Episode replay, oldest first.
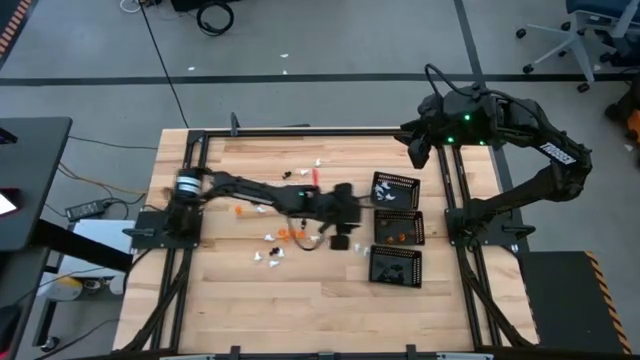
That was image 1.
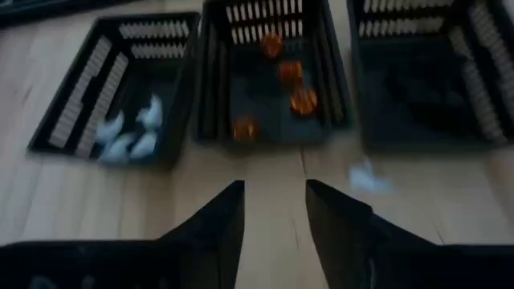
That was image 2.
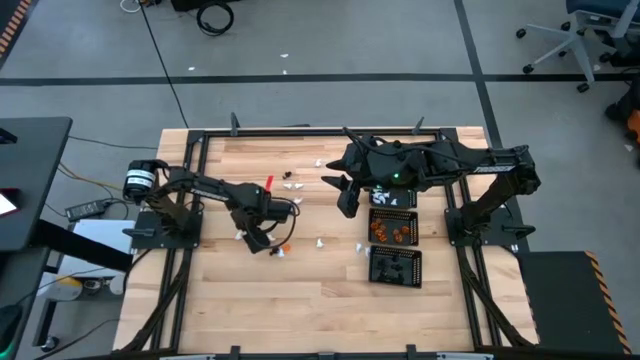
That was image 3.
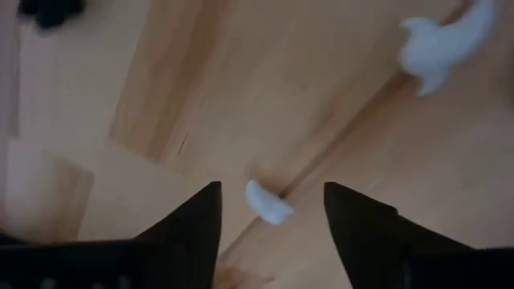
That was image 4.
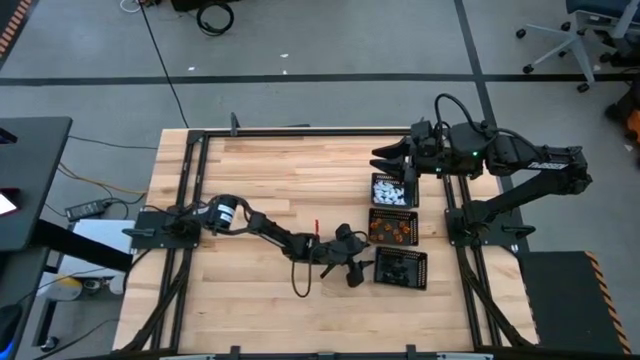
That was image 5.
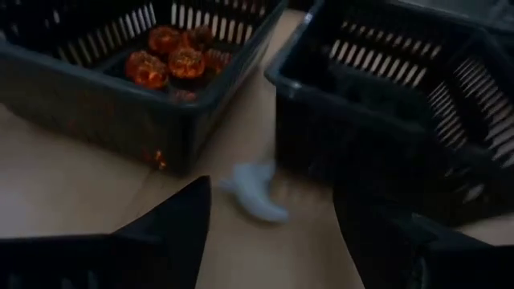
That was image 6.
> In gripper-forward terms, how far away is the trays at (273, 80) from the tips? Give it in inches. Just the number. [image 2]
6.5
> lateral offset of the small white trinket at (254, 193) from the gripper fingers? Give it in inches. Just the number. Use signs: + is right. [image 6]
-0.5
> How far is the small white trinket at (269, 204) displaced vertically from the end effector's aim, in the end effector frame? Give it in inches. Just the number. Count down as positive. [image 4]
1.0
